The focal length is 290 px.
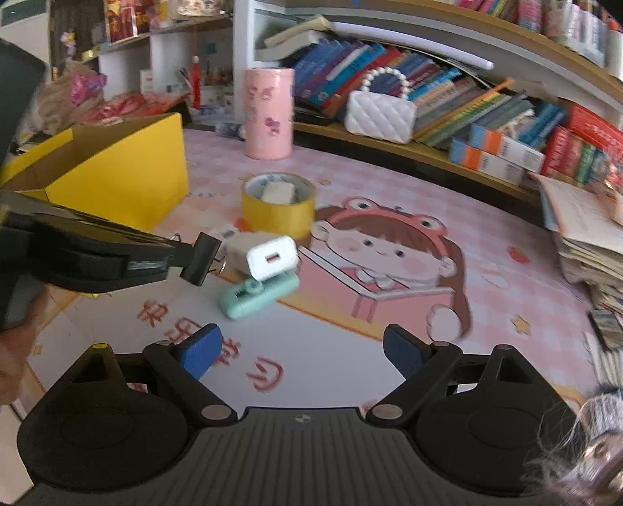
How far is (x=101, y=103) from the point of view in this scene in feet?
2.732

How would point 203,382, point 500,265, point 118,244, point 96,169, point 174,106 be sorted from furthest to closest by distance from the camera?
point 174,106, point 500,265, point 96,169, point 203,382, point 118,244

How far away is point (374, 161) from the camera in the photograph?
53.2cm

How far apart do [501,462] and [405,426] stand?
23 mm

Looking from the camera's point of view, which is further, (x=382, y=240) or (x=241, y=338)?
(x=382, y=240)

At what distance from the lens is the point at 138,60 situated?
900mm

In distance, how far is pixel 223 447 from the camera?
4.3 centimetres

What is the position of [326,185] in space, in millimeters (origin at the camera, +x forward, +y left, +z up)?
(423, -38, 109)

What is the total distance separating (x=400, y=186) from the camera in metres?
0.443

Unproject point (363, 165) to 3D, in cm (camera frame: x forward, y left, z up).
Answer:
(49.9, -11.4, 16.8)

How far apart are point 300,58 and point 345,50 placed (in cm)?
10.5

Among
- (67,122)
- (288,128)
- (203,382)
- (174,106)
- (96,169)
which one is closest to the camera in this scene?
(203,382)

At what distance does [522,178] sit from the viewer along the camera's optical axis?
1.319 feet

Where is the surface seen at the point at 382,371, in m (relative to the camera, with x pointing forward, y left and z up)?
(0.198, -0.060, -0.083)

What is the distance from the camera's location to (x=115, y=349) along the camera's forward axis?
7.59 inches

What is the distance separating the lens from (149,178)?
28.9cm

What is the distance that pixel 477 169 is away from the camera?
440 millimetres

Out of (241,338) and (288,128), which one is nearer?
(241,338)

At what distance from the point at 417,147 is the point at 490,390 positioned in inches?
21.01

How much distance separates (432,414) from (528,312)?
29.3 cm

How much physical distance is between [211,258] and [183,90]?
826 millimetres

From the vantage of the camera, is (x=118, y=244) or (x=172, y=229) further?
(x=172, y=229)

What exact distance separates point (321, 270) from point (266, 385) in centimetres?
12.8
